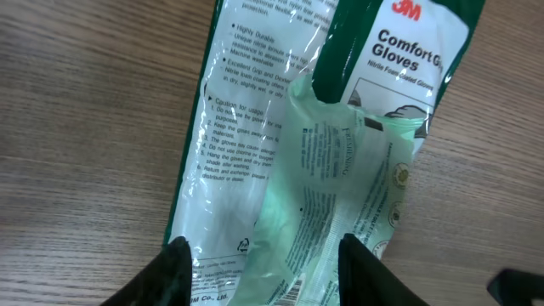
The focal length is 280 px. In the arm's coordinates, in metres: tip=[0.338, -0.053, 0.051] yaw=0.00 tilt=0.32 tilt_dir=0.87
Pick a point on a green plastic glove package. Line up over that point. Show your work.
Green plastic glove package: at (338, 178)
Going straight down, the gripper lands at: (251, 199)
Offset right in the picture ≈ 0.032 m
Offset up in the picture ≈ 0.020 m
Picture right, in the arm's axes = (cos(yaw), sin(yaw)) = (cos(0.00), sin(0.00)) = (1.000, 0.000)
Picture up, in the arm's axes = (-sin(yaw), cos(yaw)) = (0.000, 1.000)
Move = offset right * picture right + offset up * picture up = 0.032 * (1.000, 0.000) + 0.020 * (0.000, 1.000) = (0.032, 0.020) m
Target = tip + move = (0.338, -0.053) + (0.032, 0.020) = (0.370, -0.033) m
Length of the move = sqrt(0.032^2 + 0.020^2) = 0.038 m
Lined up already (within 0.02 m)? 0.038 >= 0.02, so no
